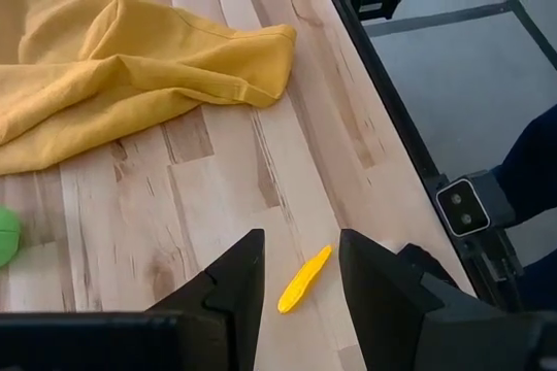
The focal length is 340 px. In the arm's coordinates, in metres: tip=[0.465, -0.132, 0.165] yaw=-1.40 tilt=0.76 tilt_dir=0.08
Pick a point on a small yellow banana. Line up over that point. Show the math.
Small yellow banana: at (294, 292)
Going straight down, the gripper lands at: (272, 298)
Offset right in the picture ≈ 0.017 m
Offset up in the picture ≈ 0.003 m
Picture right, in the arm's axes = (cos(yaw), sin(yaw)) = (cos(-1.40), sin(-1.40)) = (0.170, -0.985)
Picture up, in the arm's axes = (-sin(yaw), cos(yaw)) = (0.985, 0.170)
Move = offset right × picture right + offset up × picture up = 0.017 × (0.170, -0.985) + 0.003 × (0.985, 0.170) = (0.006, -0.016) m
Goal = tip + move = (0.465, -0.132) + (0.006, -0.016) = (0.471, -0.148) m
Distance to move = √(0.006² + (-0.016)²) = 0.017 m
Lined up before moving (within 0.02 m)? 0.017 < 0.02, so yes
